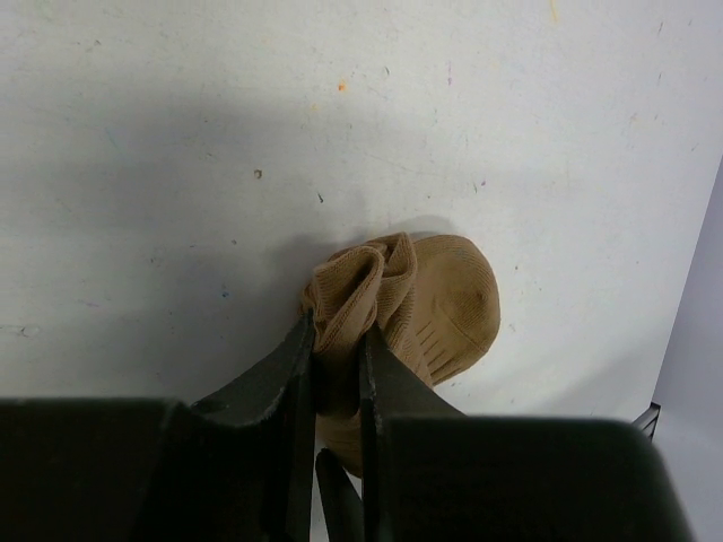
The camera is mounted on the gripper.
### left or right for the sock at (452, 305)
Right

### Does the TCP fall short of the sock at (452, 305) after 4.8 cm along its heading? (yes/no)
No

